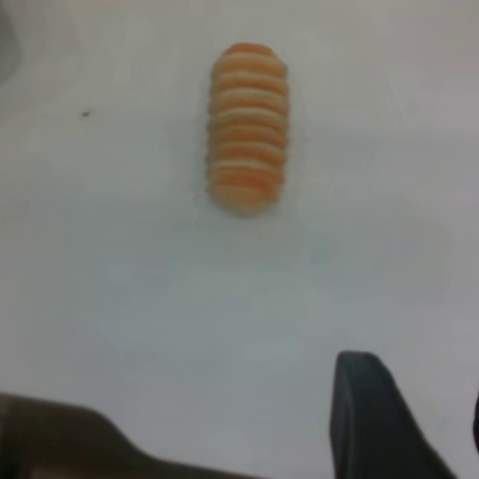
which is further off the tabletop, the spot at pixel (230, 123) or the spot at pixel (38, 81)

The spot at pixel (230, 123).

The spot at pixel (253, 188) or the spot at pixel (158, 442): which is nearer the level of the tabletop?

The spot at pixel (158, 442).

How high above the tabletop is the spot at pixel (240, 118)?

42 mm.

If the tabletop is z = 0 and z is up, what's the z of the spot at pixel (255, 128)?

41 mm.

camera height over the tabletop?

426 mm.

